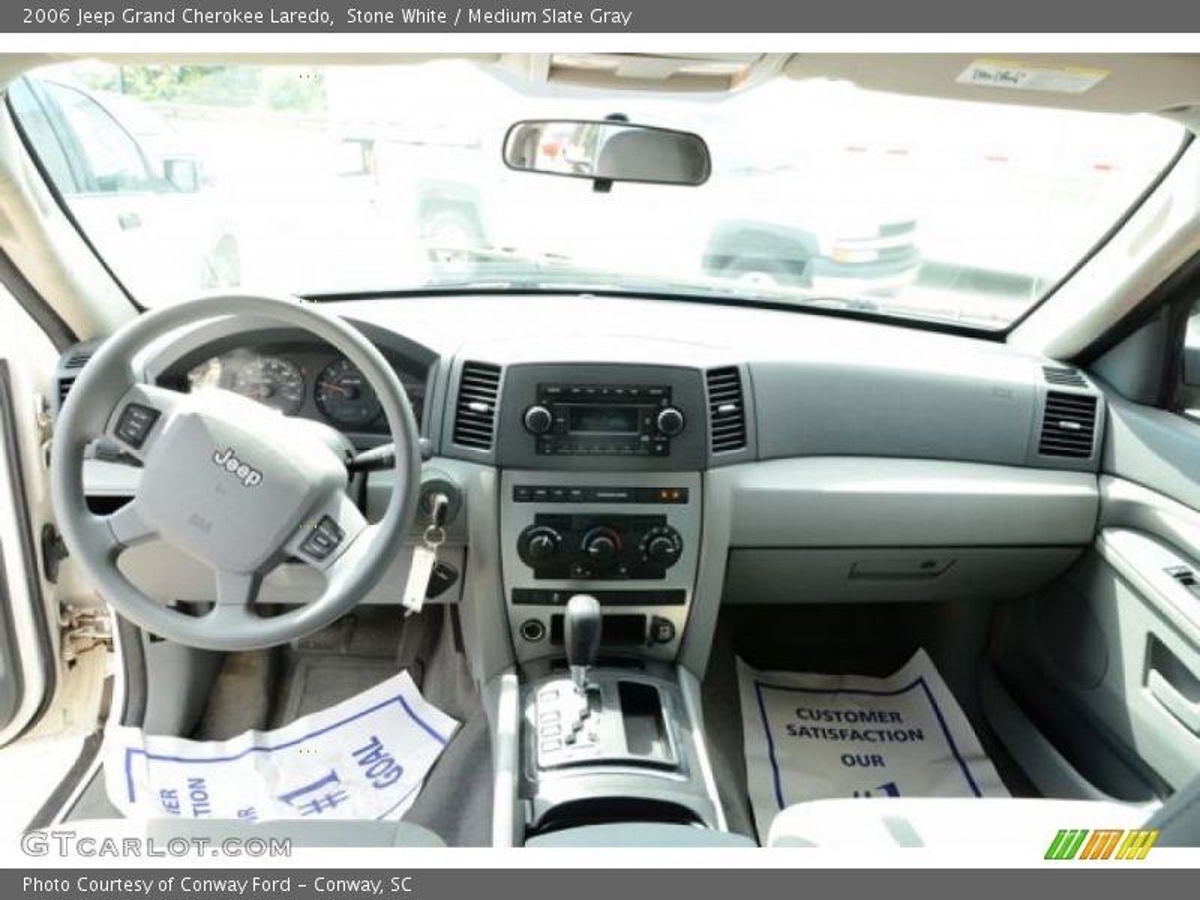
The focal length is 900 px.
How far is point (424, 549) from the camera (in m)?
1.934
